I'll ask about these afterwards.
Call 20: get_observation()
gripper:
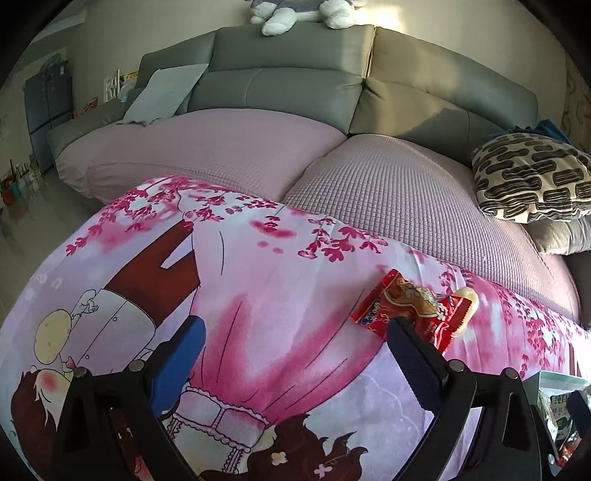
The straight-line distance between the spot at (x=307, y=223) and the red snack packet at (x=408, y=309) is 14.9 cm.
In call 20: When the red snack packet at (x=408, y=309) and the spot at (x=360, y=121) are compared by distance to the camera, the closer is the red snack packet at (x=408, y=309).
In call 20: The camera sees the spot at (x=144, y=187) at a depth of 27.7 cm.
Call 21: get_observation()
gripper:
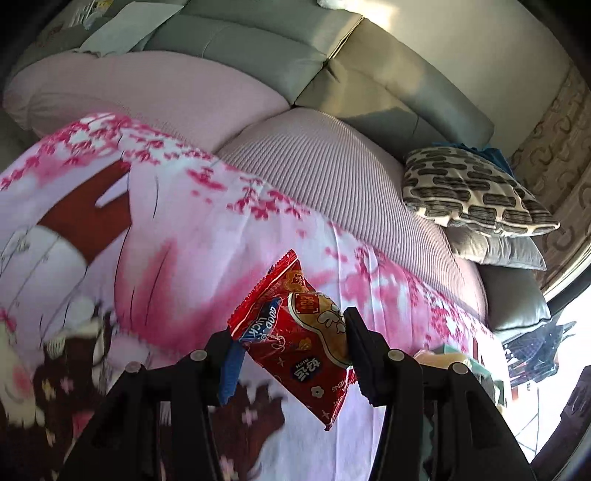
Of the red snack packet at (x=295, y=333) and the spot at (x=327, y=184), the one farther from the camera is the spot at (x=327, y=184).
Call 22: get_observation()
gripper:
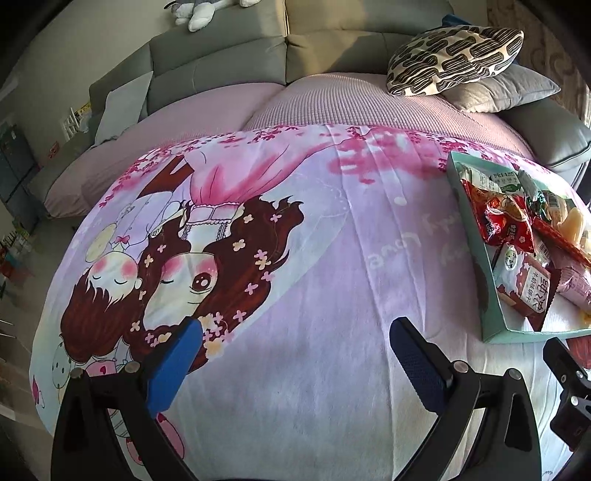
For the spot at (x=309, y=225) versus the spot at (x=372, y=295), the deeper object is the spot at (x=309, y=225).
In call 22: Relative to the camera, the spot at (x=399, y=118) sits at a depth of 34.5 cm.
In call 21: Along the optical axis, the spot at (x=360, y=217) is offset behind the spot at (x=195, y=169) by 11.5 cm.
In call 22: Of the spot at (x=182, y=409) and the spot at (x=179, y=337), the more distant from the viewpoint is the spot at (x=182, y=409).
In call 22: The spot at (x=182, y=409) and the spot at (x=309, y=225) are 19.0 cm apart.
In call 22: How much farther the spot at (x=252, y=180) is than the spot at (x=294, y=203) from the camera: 3.4 cm.
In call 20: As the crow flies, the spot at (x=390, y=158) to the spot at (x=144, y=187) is 48.1 cm.
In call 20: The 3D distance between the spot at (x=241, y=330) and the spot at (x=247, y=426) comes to 7.0 cm.
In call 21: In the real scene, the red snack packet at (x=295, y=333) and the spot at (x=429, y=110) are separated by 96.2 cm, point to point.
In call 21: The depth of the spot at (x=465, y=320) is 32.5 cm.
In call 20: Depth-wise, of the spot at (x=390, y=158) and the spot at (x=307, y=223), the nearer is the spot at (x=307, y=223).
